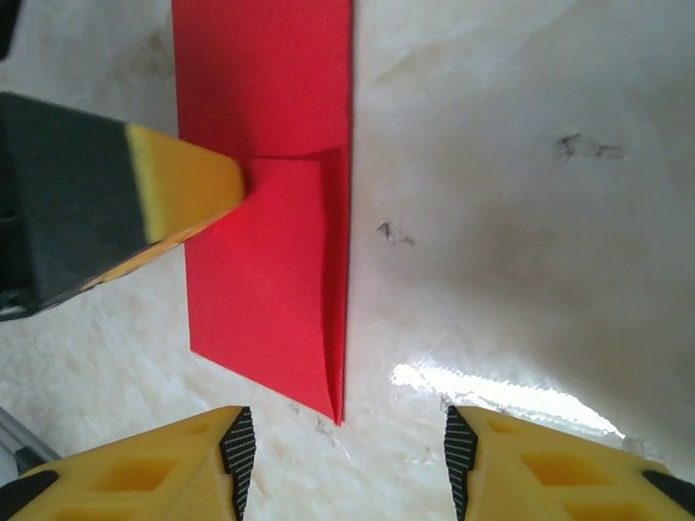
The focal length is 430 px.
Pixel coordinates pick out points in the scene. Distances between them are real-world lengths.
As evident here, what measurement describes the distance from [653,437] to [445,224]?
6.9cm

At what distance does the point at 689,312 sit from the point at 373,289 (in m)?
0.079

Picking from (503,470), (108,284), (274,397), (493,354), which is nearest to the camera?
(503,470)

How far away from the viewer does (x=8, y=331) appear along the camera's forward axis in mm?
412

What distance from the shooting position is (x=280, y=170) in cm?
15.1

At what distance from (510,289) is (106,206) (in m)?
0.115

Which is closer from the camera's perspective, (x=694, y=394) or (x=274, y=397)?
(x=694, y=394)

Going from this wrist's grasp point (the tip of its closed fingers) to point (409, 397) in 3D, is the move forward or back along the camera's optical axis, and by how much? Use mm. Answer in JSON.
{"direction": "forward", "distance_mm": 41}

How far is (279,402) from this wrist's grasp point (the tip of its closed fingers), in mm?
88

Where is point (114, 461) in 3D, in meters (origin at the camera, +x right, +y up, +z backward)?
(-0.038, -0.032, -0.069)

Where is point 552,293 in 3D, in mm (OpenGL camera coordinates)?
(50, -7, -103)

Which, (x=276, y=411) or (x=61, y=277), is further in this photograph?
(x=276, y=411)

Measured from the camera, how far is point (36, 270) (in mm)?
121

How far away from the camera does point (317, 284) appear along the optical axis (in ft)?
0.490

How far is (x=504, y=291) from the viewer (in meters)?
0.110

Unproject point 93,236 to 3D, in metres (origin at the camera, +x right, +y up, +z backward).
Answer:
(-0.074, 0.009, -0.124)

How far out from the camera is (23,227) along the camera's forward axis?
0.395ft

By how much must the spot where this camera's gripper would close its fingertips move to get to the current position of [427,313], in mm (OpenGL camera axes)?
(23, 21, -32)

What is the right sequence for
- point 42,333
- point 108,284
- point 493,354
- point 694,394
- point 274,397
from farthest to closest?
point 42,333
point 108,284
point 274,397
point 493,354
point 694,394

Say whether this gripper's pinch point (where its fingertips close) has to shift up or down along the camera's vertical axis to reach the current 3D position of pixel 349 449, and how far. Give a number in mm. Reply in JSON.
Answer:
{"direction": "down", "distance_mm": 31}

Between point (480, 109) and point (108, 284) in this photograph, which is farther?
point (108, 284)

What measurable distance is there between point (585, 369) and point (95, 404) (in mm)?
319

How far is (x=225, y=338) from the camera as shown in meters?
0.189

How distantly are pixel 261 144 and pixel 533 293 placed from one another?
0.346 ft

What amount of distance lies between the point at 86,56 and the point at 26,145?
142 mm

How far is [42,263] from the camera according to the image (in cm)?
12.1

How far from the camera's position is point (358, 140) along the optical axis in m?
0.130
